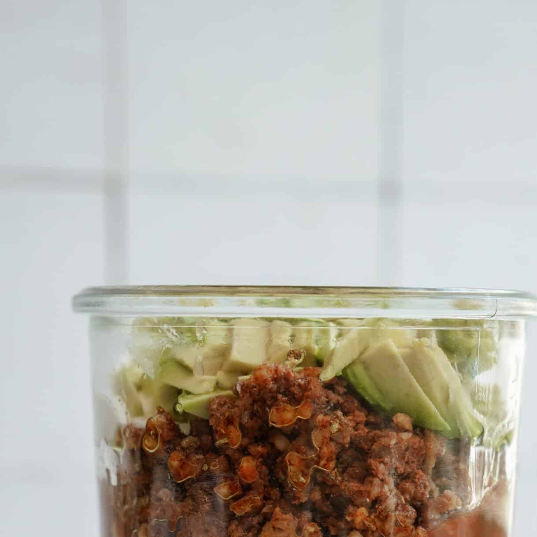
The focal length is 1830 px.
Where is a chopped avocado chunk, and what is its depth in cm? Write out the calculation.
Pixel: (416, 386)
Edges: (360, 356), (482, 428)
Size in the image = sqrt((482 - 360)**2 + (428 - 356)**2) = 142 px
Actual size ~ 3.1 cm
Distance from the camera = focal length * actual size / size in the image = 1830 * 3.1 / 142 = 40.0 cm
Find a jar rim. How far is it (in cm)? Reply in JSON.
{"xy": [305, 303], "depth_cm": 40.4}
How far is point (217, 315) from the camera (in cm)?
40.9
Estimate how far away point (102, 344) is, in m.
0.436
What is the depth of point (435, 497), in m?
0.414
